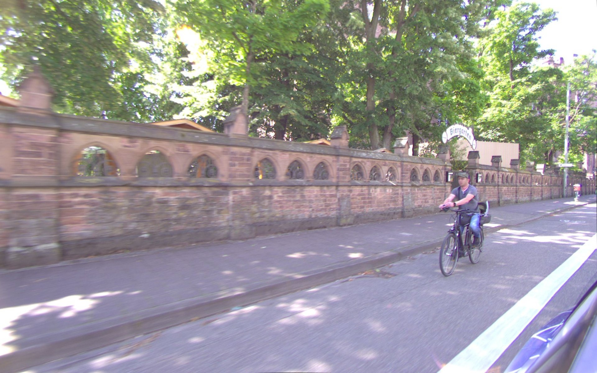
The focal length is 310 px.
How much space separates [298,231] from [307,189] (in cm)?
112

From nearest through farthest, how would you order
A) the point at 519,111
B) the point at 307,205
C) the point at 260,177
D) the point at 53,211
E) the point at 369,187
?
the point at 53,211 < the point at 260,177 < the point at 307,205 < the point at 369,187 < the point at 519,111

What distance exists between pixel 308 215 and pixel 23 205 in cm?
577

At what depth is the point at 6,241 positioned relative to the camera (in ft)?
14.5

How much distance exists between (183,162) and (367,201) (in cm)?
597

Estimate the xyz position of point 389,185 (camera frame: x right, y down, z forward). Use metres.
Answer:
(3.30, 0.08, 10.71)

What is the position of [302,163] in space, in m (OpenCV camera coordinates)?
(0.21, -0.52, 8.31)

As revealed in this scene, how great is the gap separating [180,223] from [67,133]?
233cm

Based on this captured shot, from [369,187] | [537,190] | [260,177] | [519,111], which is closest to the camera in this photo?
[260,177]

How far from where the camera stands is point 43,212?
463 centimetres

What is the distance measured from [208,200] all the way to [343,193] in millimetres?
4153

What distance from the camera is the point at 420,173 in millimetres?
12245

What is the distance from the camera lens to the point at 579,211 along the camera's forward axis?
16.7m

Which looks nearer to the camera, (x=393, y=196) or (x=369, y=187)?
(x=369, y=187)

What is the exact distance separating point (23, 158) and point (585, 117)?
1880 inches

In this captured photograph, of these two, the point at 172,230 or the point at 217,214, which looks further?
the point at 217,214

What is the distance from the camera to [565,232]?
9.31 meters

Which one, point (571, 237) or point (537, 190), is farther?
point (537, 190)

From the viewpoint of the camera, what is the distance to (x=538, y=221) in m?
12.2

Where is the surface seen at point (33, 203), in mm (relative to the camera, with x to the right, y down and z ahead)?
(-3849, 290, 4553)

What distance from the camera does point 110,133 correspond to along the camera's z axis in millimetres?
5253

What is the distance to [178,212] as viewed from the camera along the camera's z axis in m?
6.00

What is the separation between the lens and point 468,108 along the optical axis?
2171cm
